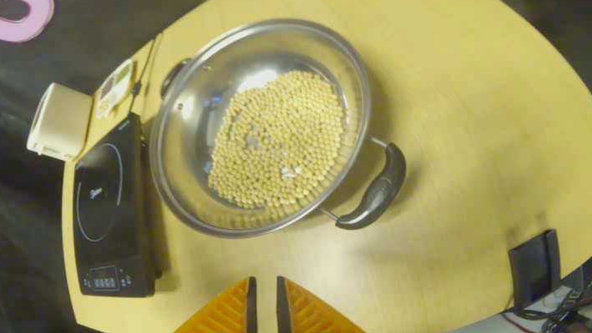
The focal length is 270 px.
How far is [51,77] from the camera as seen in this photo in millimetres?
479

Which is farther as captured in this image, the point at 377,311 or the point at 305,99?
the point at 305,99

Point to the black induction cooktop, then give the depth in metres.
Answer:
[112, 210], 0.358 metres

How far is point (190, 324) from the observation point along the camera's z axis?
8.6 centimetres

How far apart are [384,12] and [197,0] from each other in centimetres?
46.6

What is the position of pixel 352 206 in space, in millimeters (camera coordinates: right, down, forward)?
(59, 46, 267)

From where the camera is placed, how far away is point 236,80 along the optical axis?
0.350 meters

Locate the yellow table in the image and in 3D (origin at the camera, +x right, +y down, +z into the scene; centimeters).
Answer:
(478,101), at (20.5, -8.1, 23.7)

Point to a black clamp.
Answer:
(534,264)

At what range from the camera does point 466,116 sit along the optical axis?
241mm

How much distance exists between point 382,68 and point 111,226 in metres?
0.481

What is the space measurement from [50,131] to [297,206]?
27.27 inches

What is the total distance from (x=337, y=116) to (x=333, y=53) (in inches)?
3.21

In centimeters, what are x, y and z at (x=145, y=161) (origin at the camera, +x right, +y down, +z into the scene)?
(-26.2, -1.1, 41.5)

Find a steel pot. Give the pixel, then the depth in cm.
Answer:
(229, 93), 35.8 cm

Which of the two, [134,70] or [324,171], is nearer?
[324,171]

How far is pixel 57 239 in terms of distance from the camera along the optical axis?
2.098ft

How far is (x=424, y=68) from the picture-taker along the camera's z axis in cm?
27.3

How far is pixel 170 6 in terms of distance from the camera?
0.493m

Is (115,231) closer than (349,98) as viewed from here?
No

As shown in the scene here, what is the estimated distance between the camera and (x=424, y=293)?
21.2cm
